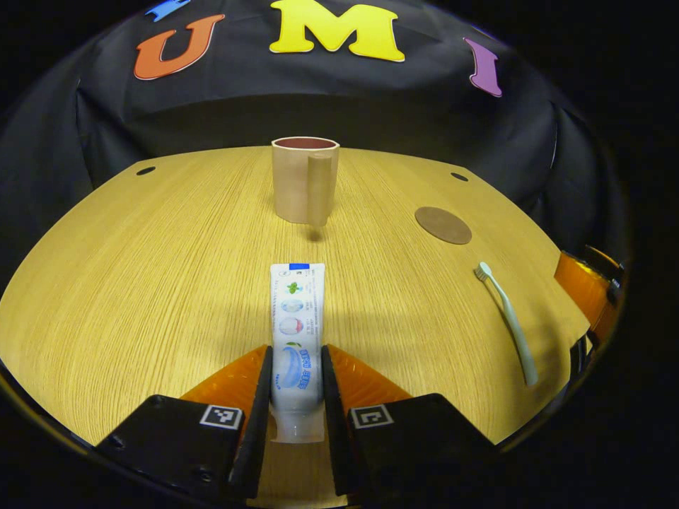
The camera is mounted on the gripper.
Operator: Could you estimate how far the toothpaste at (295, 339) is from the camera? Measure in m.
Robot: 0.121 m
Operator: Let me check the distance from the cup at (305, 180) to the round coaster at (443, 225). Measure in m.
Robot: 0.203 m
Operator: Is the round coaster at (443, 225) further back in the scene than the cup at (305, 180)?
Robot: yes
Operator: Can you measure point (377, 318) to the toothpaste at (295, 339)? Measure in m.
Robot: 0.077 m
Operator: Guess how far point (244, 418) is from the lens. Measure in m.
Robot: 0.057 m
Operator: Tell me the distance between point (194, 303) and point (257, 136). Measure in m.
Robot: 0.499 m
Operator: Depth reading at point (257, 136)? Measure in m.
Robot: 0.463 m
